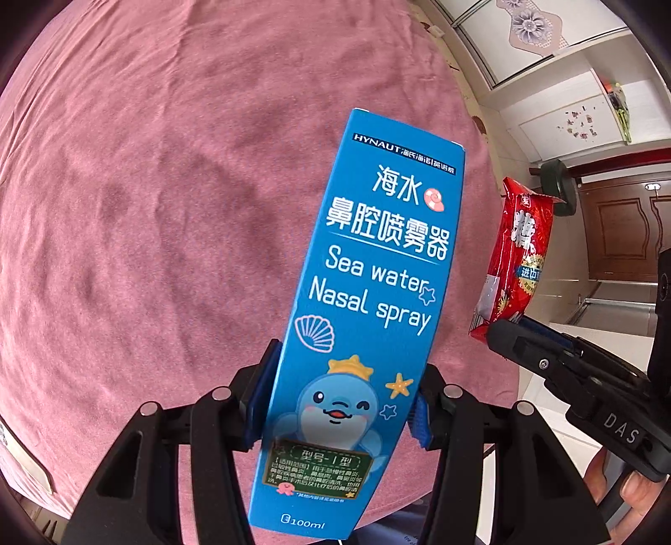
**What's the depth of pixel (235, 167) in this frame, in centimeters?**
15.1 centimeters

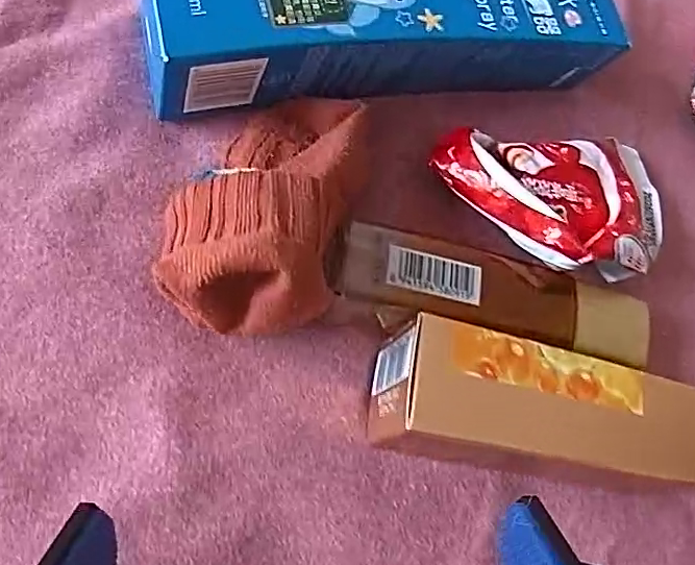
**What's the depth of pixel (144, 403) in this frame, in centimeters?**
18.5 centimeters

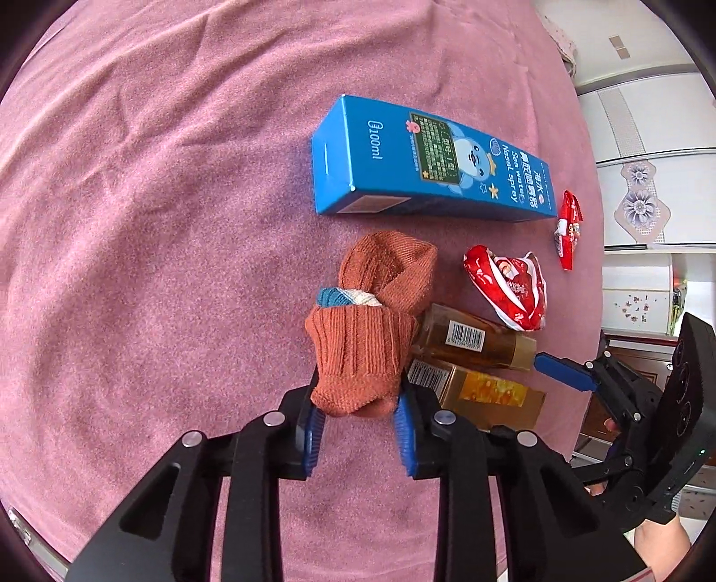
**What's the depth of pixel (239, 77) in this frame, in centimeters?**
10.8 centimeters

